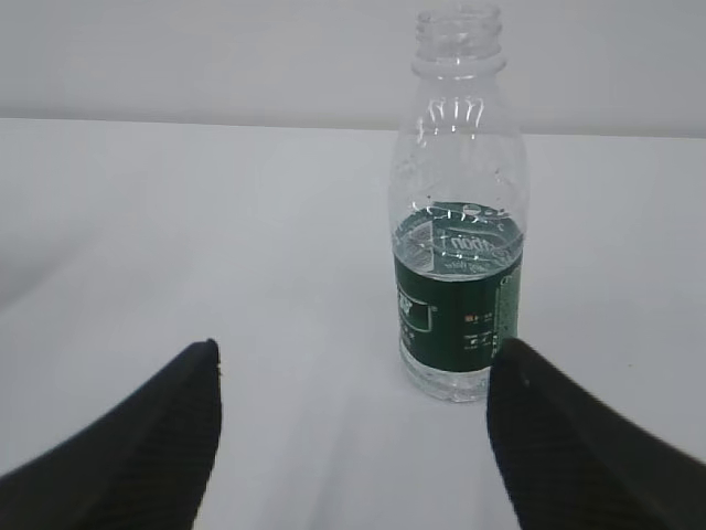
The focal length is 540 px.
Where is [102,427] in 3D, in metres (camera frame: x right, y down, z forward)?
(-0.039, 0.028, 0.083)

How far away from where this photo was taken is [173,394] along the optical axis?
0.093 metres

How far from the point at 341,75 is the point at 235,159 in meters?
0.127

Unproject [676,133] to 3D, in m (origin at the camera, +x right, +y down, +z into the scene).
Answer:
(0.284, -0.099, 0.483)

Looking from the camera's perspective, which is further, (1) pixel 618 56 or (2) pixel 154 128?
(2) pixel 154 128

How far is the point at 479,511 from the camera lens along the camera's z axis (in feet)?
0.728

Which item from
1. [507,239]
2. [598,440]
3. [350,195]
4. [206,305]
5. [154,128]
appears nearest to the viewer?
[598,440]

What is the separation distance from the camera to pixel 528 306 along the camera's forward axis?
1.035 ft

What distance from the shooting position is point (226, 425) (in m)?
0.266

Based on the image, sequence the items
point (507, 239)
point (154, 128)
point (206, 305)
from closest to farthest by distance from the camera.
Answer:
point (507, 239), point (206, 305), point (154, 128)

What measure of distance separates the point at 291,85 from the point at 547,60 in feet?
0.769

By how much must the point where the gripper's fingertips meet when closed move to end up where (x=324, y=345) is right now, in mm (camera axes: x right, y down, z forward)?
(-16, 31, 183)

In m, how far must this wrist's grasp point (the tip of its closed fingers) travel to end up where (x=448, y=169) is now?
0.107

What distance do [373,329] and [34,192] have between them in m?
0.344

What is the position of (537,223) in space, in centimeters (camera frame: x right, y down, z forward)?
(12.8, -1.5, 38.1)

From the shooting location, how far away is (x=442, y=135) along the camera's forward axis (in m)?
0.201

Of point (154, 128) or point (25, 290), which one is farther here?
point (154, 128)

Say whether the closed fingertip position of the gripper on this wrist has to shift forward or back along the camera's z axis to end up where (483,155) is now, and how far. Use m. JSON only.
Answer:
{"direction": "forward", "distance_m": 0.082}

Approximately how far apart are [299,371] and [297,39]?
33.0cm

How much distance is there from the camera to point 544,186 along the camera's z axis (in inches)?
16.54

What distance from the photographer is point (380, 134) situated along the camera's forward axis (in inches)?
20.30

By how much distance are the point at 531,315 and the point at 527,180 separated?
0.153 meters

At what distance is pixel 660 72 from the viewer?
45.3 cm

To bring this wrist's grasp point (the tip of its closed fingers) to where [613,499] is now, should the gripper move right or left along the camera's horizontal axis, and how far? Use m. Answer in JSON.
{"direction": "right", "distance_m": 0.033}

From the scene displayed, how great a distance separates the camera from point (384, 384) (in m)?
0.278

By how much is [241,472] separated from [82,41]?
47.6 centimetres

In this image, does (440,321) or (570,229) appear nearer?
(440,321)
